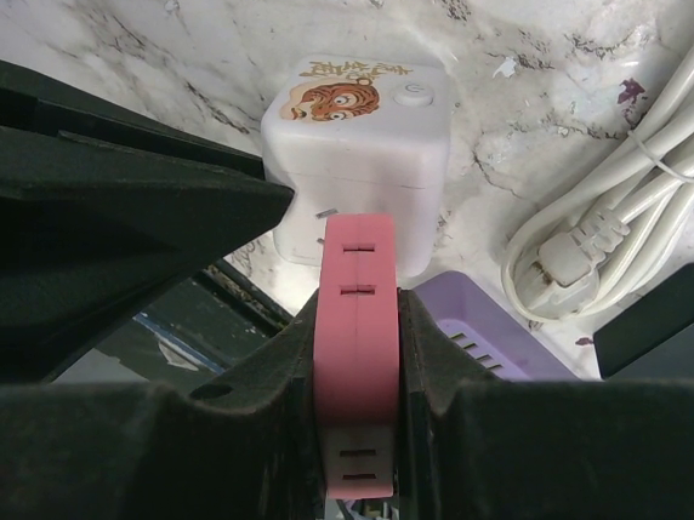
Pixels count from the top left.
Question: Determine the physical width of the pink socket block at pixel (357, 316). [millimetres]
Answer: 16

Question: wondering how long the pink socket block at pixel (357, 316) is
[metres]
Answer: 0.065

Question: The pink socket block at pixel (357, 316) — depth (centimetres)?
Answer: 9.5

